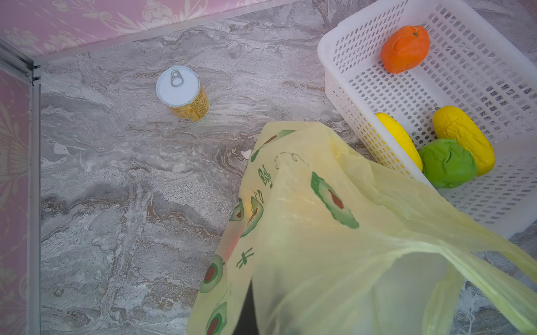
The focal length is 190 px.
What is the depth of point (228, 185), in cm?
34.5
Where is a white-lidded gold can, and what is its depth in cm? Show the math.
Location: (181, 93)
Edges: (169, 108), (199, 79)
Size in pixels = sqrt((199 - 169)^2 + (108 - 79)^2) = 42 px
Physical size: about 6.9 cm
Distance from the camera = focal length * physical size / size in pixels = 190 * 6.9 / 42 = 31.2 cm
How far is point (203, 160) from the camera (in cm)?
35.6
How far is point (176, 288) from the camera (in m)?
0.30
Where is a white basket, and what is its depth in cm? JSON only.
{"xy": [474, 73], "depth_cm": 33.6}
